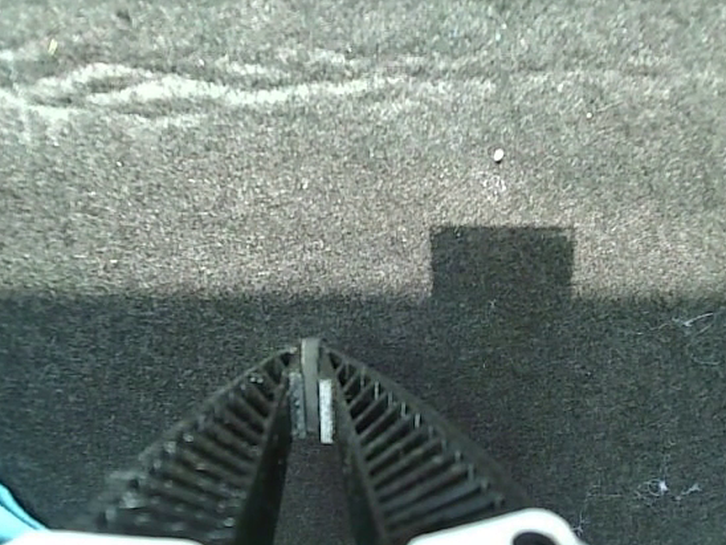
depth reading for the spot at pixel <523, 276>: 15.8 centimeters.
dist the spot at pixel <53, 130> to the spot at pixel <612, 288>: 14.5 centimeters.
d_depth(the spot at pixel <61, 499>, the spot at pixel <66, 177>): 3.6 centimeters.
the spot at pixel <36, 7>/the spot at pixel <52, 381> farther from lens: The spot at pixel <52, 381>.
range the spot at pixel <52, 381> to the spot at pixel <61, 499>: 4.1 centimeters.
